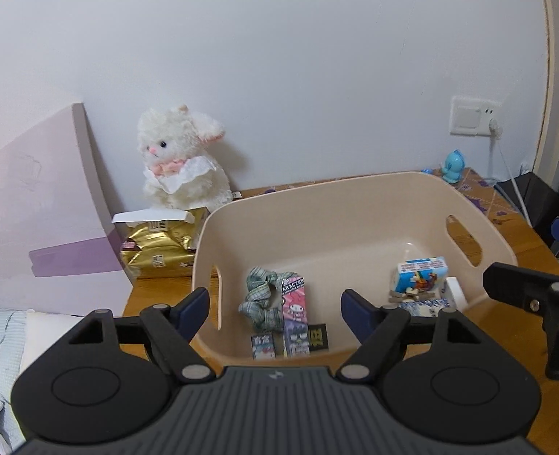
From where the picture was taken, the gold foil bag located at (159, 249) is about 38.1 centimeters away.
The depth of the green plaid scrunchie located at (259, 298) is 30.7 centimeters.
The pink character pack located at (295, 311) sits 28.9 centimeters from the camera.
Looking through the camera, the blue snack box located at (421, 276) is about 28.4 centimeters away.
